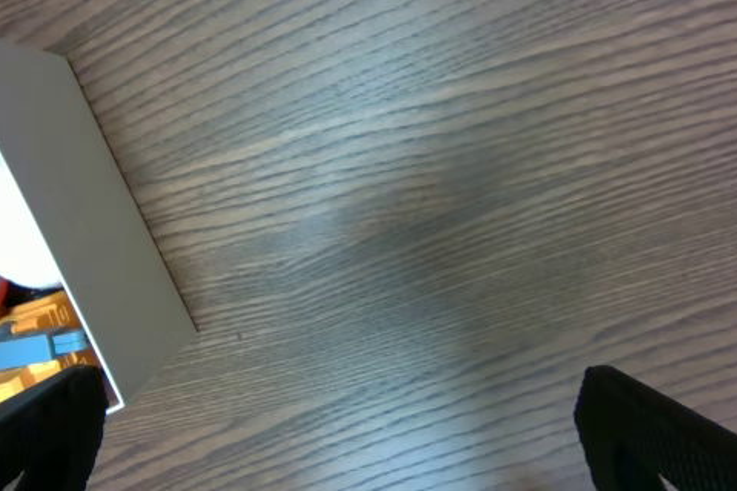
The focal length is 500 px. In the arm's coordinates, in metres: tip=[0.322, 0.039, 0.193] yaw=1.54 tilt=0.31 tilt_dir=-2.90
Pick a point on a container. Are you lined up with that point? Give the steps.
Container: pixel (77, 201)
Going straight down, the gripper lands at: (364, 226)
Gap right in the picture ≈ -0.145 m
Gap up in the picture ≈ 0.018 m
Picture right, in the arm's axes = (cos(yaw), sin(yaw)) = (cos(1.54), sin(1.54)) = (0.031, 1.000)
Picture up, in the arm's axes = (-sin(yaw), cos(yaw)) = (-1.000, 0.031)
Move = gap right · picture right + gap up · picture up = -0.145 · (0.031, 1.000) + 0.018 · (-1.000, 0.031) = (-0.022, -0.144) m
Goal = tip + move = (0.322, 0.039) + (-0.022, -0.144) = (0.300, -0.105) m
Distance to move = √((-0.022)² + (-0.144)²) = 0.146 m
Lined up (within 0.02 m)? 0.146 ≥ 0.02, so no
